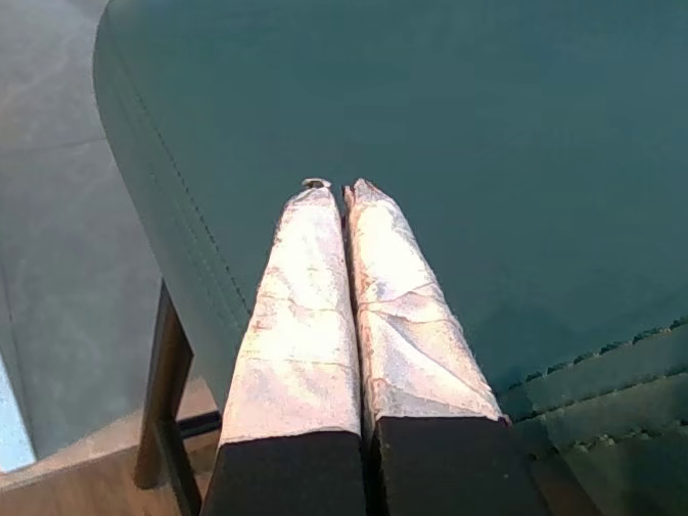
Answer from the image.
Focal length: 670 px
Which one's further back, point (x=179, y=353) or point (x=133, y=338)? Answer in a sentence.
Of point (x=179, y=353) and point (x=133, y=338), the camera is farther from point (x=133, y=338).
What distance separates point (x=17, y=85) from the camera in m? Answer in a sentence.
The distance from the camera to point (x=17, y=85) is 1.24 meters.
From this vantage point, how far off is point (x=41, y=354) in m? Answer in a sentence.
The distance between the lens and point (x=41, y=354) is 0.86 meters.
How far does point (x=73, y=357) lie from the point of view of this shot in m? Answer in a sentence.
Looking through the camera, point (x=73, y=357) is about 0.87 meters away.
